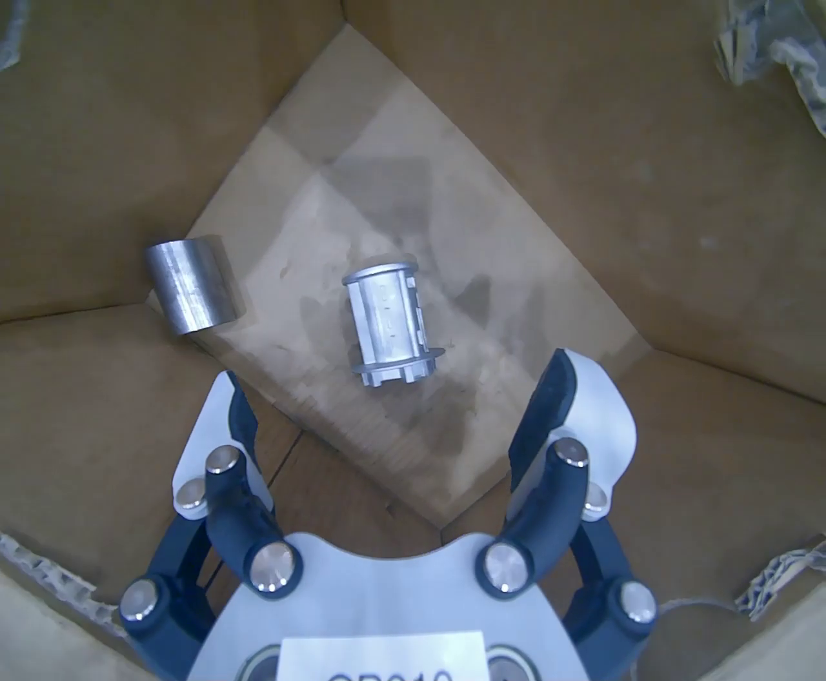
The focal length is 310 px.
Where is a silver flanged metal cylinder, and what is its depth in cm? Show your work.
Position in the image: (385, 305)
Edges: (387, 264), (400, 378)
Apparent size = sqrt((400 - 387)^2 + (378 - 264)^2) = 115 px
Real size: about 6.4 cm
Depth = focal length * real size / apparent size = 310 * 6.4 / 115 = 17.3 cm
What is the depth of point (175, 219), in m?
0.186
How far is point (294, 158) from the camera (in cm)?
19.3
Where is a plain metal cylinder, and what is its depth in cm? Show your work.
Position in the image: (190, 287)
Edges: (175, 240), (204, 328)
Apparent size = sqrt((204 - 175)^2 + (328 - 240)^2) = 93 px
Real size: about 5.5 cm
Depth = focal length * real size / apparent size = 310 * 5.5 / 93 = 18.3 cm
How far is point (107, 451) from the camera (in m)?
0.128
